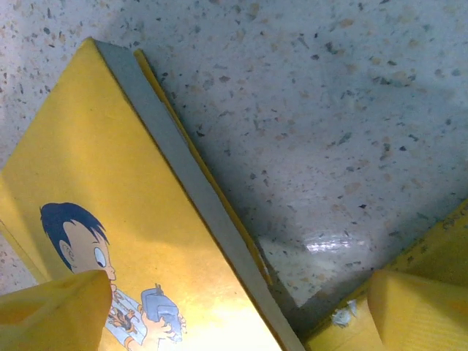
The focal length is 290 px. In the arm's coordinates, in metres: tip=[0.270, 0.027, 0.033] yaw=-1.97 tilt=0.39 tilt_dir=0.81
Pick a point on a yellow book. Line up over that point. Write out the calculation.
Yellow book: pixel (106, 190)
Spot straight below the gripper: (245, 274)
Offset right in the picture ~ -0.055 m
Offset up in the picture ~ 0.025 m
Picture right, in the arm's axes = (cos(yaw), sin(yaw)) = (cos(-1.97), sin(-1.97)) = (-0.389, -0.921)
Picture up, in the arm's axes = (-sin(yaw), cos(yaw)) = (0.921, -0.389)
Move = offset right * picture right + offset up * picture up = -0.055 * (-0.389, -0.921) + 0.025 * (0.921, -0.389) = (0.044, 0.041) m
Target = tip + move = (0.270, 0.027) + (0.044, 0.041) = (0.314, 0.068) m
Distance to move = sqrt(0.044**2 + 0.041**2) = 0.060 m
Lined up to begin with (within 0.02 m)? 0.060 >= 0.02, so no
